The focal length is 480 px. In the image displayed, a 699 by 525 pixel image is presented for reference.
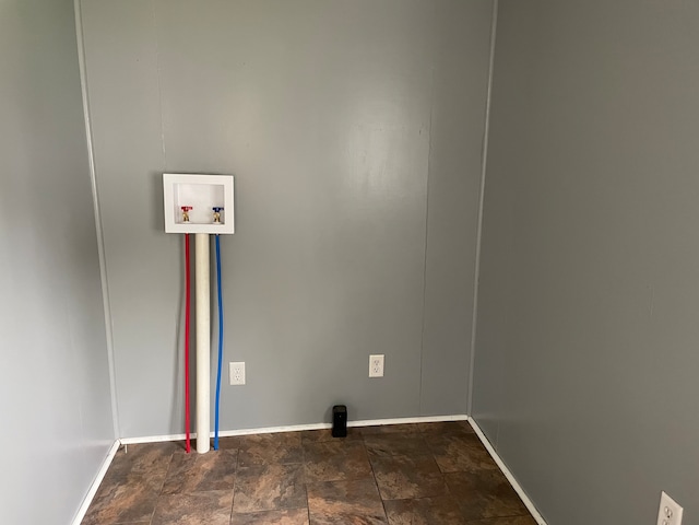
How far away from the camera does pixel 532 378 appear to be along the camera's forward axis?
1882mm

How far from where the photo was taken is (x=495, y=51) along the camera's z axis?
219 centimetres

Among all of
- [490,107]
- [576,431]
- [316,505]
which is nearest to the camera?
[576,431]

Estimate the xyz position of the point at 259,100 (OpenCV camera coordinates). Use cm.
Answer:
(-39, -71, 210)

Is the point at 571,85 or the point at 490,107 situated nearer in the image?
the point at 571,85

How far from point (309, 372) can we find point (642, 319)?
1.52 metres

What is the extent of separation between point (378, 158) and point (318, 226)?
423mm

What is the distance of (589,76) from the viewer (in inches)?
59.6

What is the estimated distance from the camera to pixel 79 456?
1831 mm

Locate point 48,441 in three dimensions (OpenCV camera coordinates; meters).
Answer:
(-0.99, 0.59, 1.58)

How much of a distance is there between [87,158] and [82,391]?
0.95m

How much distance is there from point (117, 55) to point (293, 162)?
828mm

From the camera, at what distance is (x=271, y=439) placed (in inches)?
92.4

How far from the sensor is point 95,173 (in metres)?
2.05

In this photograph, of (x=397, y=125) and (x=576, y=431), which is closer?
(x=576, y=431)

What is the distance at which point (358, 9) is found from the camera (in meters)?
2.10

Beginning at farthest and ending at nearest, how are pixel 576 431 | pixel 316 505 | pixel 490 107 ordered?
1. pixel 490 107
2. pixel 316 505
3. pixel 576 431

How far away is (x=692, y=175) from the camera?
1127mm

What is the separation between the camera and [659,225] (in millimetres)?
1231

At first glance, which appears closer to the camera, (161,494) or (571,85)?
(571,85)

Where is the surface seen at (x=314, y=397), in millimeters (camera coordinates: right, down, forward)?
(-177, 673, 2408)

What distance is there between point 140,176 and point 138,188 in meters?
0.05

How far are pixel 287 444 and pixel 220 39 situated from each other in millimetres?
1839
